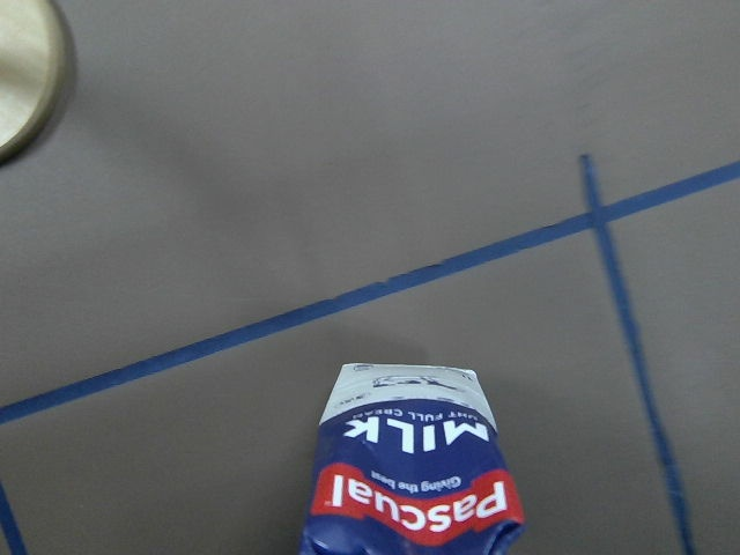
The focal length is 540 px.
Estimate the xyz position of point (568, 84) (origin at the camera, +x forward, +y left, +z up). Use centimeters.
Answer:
(31.9, -11.7, 11.6)

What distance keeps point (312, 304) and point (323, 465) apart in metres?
0.133

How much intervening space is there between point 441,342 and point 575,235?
4.08 inches

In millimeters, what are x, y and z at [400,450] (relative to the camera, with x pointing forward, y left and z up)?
(212, -12, -67)

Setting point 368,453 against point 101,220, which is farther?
point 101,220

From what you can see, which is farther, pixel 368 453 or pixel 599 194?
pixel 599 194

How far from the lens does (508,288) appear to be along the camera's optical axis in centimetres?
32.6

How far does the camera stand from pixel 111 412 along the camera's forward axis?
33.0cm

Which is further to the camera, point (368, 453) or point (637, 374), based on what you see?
point (637, 374)

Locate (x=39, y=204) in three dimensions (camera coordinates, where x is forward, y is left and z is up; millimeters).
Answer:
(322, 199, 46)

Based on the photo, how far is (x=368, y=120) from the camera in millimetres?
320

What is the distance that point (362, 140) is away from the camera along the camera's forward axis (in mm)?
320

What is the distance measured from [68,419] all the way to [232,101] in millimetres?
218

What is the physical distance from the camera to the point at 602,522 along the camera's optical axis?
33.5cm

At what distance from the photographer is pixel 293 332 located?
0.327m

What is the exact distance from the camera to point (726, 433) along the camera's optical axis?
332 mm

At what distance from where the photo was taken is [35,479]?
13.08 inches

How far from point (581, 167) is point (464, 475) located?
20.6cm

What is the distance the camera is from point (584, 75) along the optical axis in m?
0.318

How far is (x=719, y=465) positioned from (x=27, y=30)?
489 mm

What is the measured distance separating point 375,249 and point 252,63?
0.131 m
